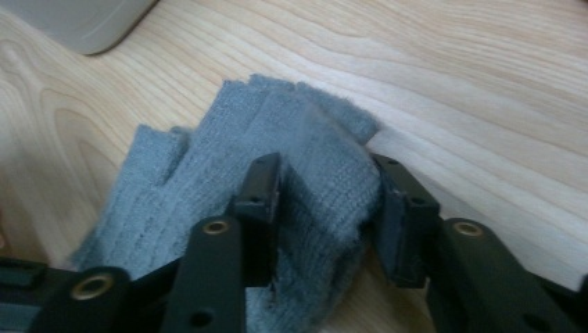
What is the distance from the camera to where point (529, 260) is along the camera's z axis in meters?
0.091

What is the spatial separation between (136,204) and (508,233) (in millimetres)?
130

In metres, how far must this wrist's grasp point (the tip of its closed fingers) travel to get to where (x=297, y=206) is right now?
0.025

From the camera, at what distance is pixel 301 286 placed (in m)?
0.084

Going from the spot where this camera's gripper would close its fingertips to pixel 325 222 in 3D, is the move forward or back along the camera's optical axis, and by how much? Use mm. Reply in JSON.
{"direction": "back", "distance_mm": 30}

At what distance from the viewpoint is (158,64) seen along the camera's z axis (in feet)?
0.574

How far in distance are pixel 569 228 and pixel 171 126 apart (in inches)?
6.48

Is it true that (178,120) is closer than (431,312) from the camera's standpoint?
No

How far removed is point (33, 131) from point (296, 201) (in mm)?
195

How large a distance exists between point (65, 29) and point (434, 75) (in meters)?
0.199

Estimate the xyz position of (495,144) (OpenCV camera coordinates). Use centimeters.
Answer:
(7.1, -0.7, 10.5)

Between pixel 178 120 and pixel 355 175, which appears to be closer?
pixel 355 175

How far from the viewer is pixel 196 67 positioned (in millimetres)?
165

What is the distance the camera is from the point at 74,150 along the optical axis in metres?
0.171

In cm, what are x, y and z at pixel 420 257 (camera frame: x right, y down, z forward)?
(3.1, 2.2, 7.3)

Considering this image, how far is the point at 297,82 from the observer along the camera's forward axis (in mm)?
140

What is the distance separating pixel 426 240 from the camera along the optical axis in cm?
7.2

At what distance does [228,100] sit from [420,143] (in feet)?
0.259

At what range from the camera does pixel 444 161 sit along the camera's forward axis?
0.109m

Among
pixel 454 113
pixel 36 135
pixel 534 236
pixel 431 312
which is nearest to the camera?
pixel 431 312

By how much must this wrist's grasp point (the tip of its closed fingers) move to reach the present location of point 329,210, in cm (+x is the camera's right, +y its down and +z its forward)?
(0.1, 0.6, -2.9)

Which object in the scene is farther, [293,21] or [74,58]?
[74,58]

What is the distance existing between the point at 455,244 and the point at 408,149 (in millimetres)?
58

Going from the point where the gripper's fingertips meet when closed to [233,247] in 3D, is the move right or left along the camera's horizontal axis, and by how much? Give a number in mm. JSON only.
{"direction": "left", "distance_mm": 21}

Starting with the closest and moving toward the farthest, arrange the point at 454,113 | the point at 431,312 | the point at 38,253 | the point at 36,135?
the point at 431,312
the point at 454,113
the point at 38,253
the point at 36,135

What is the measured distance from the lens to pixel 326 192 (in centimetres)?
8.5

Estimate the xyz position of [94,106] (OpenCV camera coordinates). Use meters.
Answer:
(-0.119, -0.036, 0.180)
